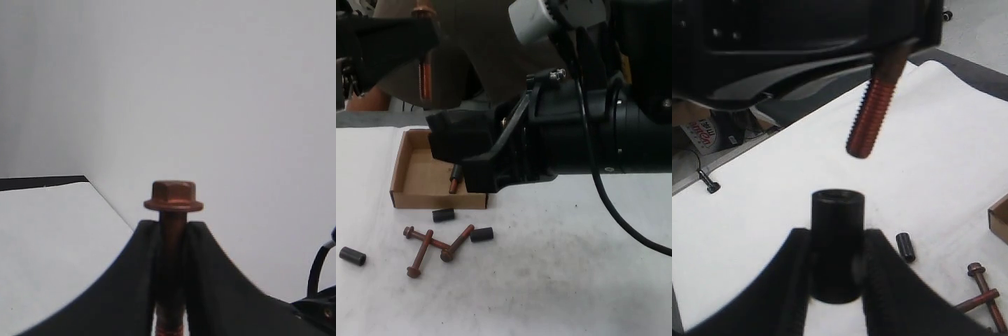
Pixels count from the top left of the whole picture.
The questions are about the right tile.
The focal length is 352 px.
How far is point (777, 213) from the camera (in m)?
0.565
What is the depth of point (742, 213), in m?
0.589
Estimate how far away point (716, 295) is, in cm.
48.9
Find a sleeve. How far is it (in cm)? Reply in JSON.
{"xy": [838, 209], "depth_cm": 10.5}
